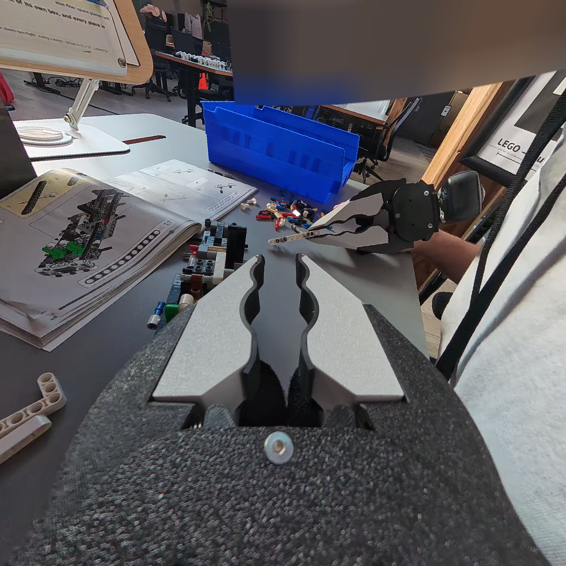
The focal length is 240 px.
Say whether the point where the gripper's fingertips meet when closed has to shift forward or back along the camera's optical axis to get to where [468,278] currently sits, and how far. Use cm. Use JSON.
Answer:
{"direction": "forward", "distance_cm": 11.8}

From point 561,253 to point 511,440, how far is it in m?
0.133

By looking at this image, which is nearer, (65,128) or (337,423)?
(337,423)

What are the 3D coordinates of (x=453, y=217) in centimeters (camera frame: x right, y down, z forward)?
(16.2, -6.2, 22.6)

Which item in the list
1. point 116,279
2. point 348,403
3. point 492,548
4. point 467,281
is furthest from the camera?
point 467,281

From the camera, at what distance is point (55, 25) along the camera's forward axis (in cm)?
31.1

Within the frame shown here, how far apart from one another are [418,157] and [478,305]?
6030 mm

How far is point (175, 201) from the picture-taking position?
13.52 inches

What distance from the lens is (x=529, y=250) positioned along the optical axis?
189 mm

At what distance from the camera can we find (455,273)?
37.9cm

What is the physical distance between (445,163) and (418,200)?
0.534m

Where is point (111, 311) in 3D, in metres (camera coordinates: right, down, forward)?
(-0.144, 0.024, 0.199)

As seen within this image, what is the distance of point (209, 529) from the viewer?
4.0 cm

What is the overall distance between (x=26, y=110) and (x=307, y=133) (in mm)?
3785

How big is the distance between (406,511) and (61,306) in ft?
0.803

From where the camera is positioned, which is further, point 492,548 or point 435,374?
point 435,374

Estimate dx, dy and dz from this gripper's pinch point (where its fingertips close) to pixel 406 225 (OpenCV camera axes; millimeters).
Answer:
(156, -58, 149)

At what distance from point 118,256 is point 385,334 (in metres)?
0.257

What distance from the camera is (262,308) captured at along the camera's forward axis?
0.777 feet

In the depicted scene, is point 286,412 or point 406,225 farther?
point 406,225

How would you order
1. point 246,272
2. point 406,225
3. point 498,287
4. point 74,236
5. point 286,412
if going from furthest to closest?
point 406,225 > point 74,236 > point 498,287 > point 286,412 > point 246,272

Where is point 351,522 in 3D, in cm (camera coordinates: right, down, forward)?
(1.2, 4.1, 4.0)

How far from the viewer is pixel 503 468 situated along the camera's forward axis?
0.497 feet

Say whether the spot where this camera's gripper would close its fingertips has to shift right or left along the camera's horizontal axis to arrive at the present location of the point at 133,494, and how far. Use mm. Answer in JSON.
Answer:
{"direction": "left", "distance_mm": 27}

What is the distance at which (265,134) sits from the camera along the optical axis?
427 mm

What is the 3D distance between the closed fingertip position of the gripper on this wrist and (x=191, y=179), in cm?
34.9

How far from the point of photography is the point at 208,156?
498mm
